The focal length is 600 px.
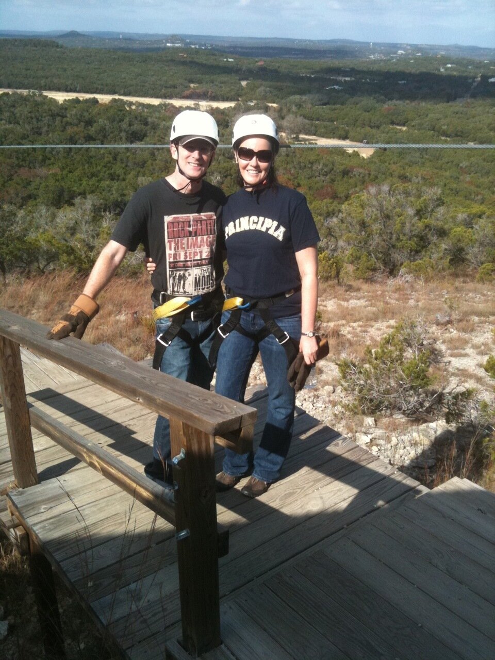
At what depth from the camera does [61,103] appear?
3997 cm

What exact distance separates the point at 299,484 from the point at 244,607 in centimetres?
95

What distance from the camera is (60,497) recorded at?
9.07 ft

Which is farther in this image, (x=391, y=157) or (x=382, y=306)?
(x=391, y=157)

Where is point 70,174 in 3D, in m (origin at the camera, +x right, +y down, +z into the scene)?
(-8.18, -7.20, 28.02)

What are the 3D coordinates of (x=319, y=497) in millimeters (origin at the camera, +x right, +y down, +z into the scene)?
(336, 781, 2824)

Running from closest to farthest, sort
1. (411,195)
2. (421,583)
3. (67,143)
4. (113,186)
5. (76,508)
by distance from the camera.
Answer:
(421,583), (76,508), (411,195), (113,186), (67,143)

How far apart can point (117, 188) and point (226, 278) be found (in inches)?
894

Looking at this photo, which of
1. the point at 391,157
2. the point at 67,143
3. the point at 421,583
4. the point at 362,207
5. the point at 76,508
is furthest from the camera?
the point at 391,157

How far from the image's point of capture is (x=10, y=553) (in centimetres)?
319

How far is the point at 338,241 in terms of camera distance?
40.5 feet

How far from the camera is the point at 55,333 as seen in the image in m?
2.13

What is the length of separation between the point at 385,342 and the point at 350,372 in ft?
1.46

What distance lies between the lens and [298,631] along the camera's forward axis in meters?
1.94

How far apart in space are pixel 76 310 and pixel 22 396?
1.79 feet

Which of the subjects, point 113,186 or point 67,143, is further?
point 67,143

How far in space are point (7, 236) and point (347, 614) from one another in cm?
805

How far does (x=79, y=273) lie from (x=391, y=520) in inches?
261

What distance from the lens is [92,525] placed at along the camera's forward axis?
259 cm

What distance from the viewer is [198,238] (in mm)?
2539

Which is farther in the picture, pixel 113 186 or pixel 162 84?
pixel 162 84

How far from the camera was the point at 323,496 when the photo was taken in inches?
112

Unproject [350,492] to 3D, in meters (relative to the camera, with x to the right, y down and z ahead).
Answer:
(0.49, 0.77, 2.88)
